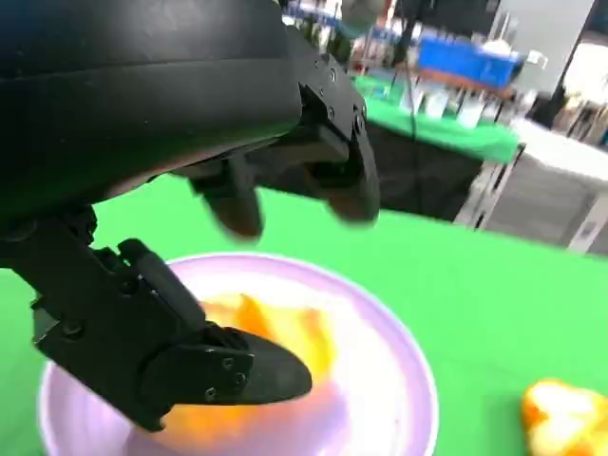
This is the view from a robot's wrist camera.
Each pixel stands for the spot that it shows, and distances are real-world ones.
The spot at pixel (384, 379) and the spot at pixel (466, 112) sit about 33.1 inches from each other.
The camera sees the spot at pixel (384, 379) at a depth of 8.8 inches.
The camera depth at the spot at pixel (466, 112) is 35.4 inches.
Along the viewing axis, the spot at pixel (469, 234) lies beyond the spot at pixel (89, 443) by 12.7 inches.
